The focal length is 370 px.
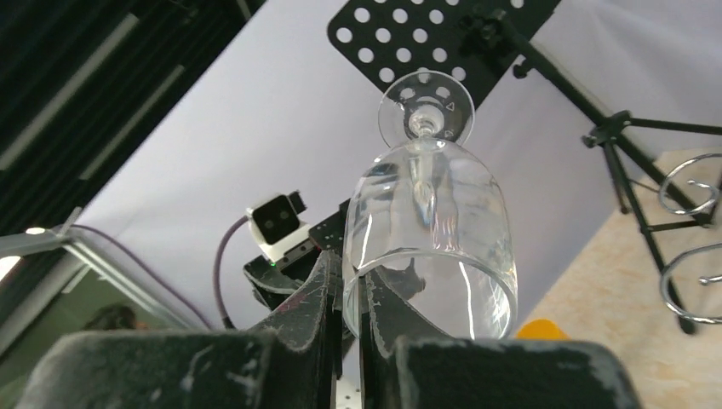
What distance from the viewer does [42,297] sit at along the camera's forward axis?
3.39 m

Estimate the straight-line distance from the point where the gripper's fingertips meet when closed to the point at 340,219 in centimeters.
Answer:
22.5

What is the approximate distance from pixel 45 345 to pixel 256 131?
395.4cm

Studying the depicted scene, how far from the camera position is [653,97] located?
2.464 ft

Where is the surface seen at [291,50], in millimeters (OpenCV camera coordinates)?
(-158, -354, 831)

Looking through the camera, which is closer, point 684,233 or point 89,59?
point 684,233

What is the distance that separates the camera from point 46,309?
3436mm

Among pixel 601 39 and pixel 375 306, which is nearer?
pixel 375 306

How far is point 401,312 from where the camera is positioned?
8.5 cm

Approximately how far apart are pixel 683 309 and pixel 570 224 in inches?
15.19

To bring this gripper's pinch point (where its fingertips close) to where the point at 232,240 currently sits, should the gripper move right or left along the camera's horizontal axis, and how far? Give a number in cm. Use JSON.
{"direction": "left", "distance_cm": 29.0}

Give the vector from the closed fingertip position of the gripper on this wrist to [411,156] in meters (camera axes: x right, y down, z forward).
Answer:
(0.026, -0.042, 0.011)

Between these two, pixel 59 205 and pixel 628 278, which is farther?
pixel 59 205

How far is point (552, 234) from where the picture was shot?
909 millimetres

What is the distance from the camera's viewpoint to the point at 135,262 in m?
0.83

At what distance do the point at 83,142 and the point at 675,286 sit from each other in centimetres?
307.2

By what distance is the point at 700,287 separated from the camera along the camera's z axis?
1.871ft

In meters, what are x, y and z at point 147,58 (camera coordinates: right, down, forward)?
(-1.400, -0.973, 2.389)

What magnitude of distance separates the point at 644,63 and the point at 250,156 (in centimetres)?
82.4

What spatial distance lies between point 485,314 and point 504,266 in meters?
0.02

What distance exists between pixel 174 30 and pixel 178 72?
1.349ft

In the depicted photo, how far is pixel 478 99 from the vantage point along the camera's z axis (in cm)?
60.0

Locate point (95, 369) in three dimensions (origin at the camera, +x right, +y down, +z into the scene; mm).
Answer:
(-23, 14, 32)

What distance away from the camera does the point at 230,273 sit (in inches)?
33.00

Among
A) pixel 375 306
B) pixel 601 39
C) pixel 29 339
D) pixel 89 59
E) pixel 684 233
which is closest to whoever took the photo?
pixel 375 306

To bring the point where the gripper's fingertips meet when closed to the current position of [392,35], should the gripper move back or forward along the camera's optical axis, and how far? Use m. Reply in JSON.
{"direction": "forward", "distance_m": 0.413}

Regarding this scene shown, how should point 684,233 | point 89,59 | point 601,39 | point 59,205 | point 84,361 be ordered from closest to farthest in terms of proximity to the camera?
point 84,361 → point 684,233 → point 601,39 → point 89,59 → point 59,205
